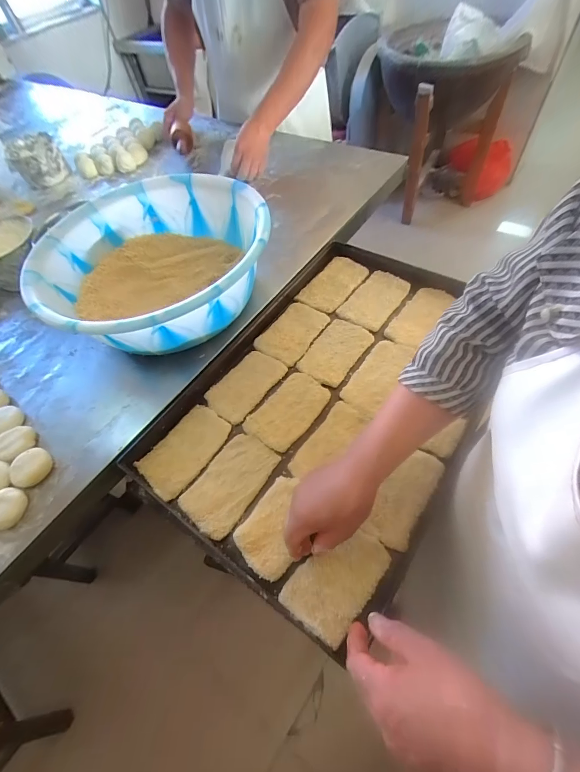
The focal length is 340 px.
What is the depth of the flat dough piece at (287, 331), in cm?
64.3
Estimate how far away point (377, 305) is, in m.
0.65
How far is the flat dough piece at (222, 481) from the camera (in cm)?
50.7
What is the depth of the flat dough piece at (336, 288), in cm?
69.7
